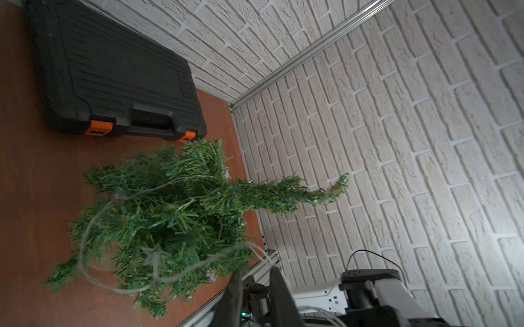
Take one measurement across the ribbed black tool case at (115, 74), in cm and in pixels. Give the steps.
Physical size ~ 27.4 cm
Edge pixels: (111, 135), (119, 24)
Size in the image = sqrt((119 - 111)**2 + (135 - 24)**2) = 111 px
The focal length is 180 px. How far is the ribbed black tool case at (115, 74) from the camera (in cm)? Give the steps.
Distance = focal length * physical size / size in the image = 180 * 27.4 / 111 = 44.4 cm
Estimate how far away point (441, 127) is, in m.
0.559
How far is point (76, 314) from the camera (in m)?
0.314
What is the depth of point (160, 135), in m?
0.499
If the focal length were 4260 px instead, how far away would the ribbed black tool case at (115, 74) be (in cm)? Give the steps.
Distance = focal length * physical size / size in the image = 4260 * 27.4 / 111 = 1051.6 cm
